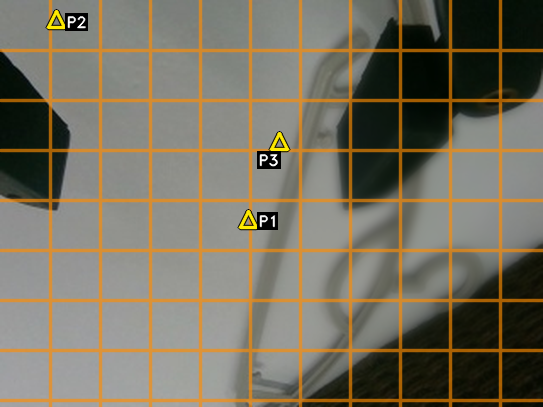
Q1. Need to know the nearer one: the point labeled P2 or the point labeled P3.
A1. The point labeled P2.

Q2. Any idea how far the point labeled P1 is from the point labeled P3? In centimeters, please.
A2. About 5.8 centimeters.

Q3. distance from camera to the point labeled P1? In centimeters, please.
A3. About 24.9 centimeters.

